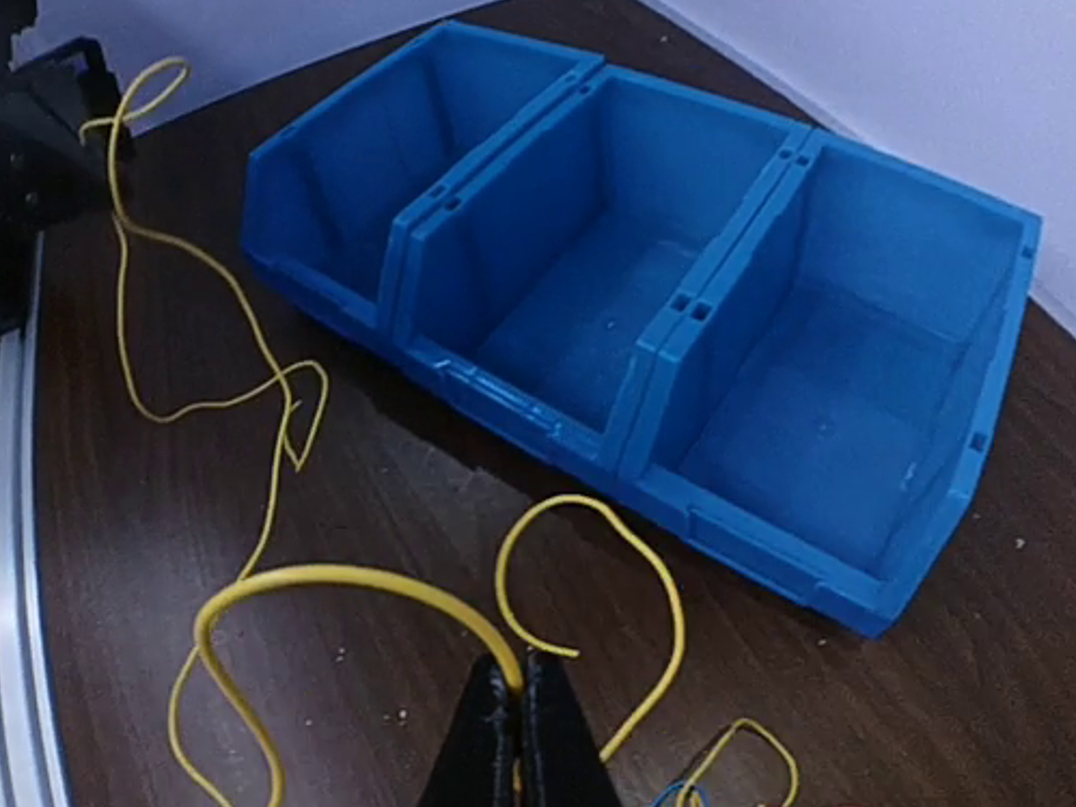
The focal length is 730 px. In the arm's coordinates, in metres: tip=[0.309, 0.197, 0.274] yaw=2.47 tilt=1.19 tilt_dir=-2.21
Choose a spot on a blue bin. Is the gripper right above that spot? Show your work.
Blue bin: pixel (811, 436)
Going straight down, the gripper lands at: (516, 689)
Error right in the picture ~ 0.151 m
Error up in the picture ~ 0.193 m
Picture right, in the arm's axes = (cos(yaw), sin(yaw)) = (cos(2.47), sin(2.47)) = (-0.783, 0.622)
Picture up, in the arm's axes = (-sin(yaw), cos(yaw)) = (-0.622, -0.783)
Move = error right * picture right + error up * picture up = 0.151 * (-0.783, 0.622) + 0.193 * (-0.622, -0.783) = (-0.238, -0.057) m
New position = tip + move = (0.309, 0.197) + (-0.238, -0.057) = (0.071, 0.140) m
Length of the move = sqrt((-0.238)**2 + (-0.057)**2) = 0.245 m
Lined up (within 0.02 m)? 0.245 >= 0.02, so no
